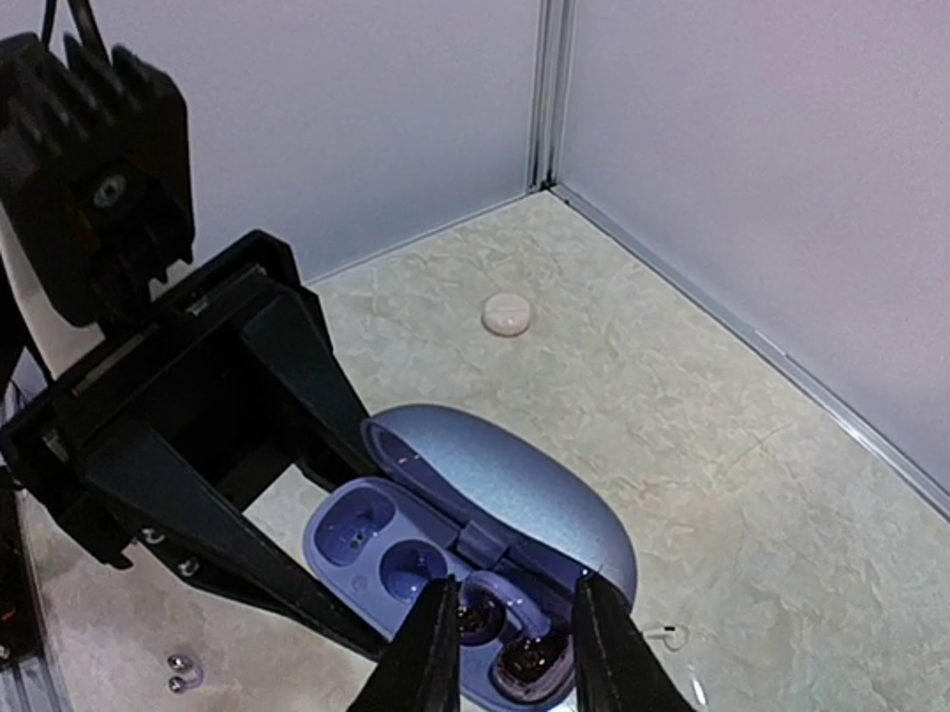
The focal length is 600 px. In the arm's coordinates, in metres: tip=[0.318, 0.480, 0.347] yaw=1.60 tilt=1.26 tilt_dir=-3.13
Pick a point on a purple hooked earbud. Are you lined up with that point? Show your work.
Purple hooked earbud: at (508, 596)
Where the gripper would land if lowered straight down: (512, 622)
Offset right in the picture ≈ -0.001 m
Offset up in the picture ≈ 0.005 m
Picture right, in the arm's axes = (cos(yaw), sin(yaw)) = (cos(1.60), sin(1.60)) = (-0.029, 1.000)
Picture up, in the arm's axes = (-sin(yaw), cos(yaw)) = (-1.000, -0.029)
Move = offset right × picture right + offset up × picture up = -0.001 × (-0.029, 1.000) + 0.005 × (-1.000, -0.029) = (-0.005, -0.001) m
Goal = tip + move = (0.318, 0.480) + (-0.005, -0.001) = (0.313, 0.479) m
Distance to move = √((-0.005)² + (-0.001)²) = 0.005 m
Lined up (within 0.02 m)? 0.005 < 0.02, so yes
